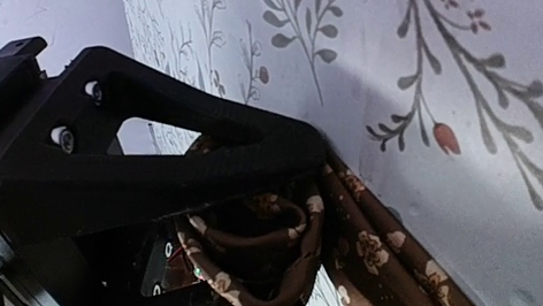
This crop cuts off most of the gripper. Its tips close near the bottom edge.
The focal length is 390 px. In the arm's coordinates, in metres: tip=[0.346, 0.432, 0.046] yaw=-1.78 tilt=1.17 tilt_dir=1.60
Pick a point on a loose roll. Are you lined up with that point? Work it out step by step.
Loose roll: at (251, 259)
Where the gripper would land if it went straight down: (341, 266)
Error right in the picture ≈ -0.009 m
Error up in the picture ≈ 0.008 m
Picture right, in the arm's axes = (cos(yaw), sin(yaw)) = (cos(-1.78), sin(-1.78)) = (-0.208, -0.978)
Picture up, in the arm's axes = (-sin(yaw), cos(yaw)) = (0.978, -0.208)
Move = error right × picture right + error up × picture up = -0.009 × (-0.208, -0.978) + 0.008 × (0.978, -0.208) = (0.010, 0.007) m
Target = tip + move = (0.346, 0.432) + (0.010, 0.007) = (0.356, 0.439) m
Length of the move = √(0.010² + 0.007²) = 0.012 m
Lined up (within 0.02 m)? 0.012 < 0.02, so yes
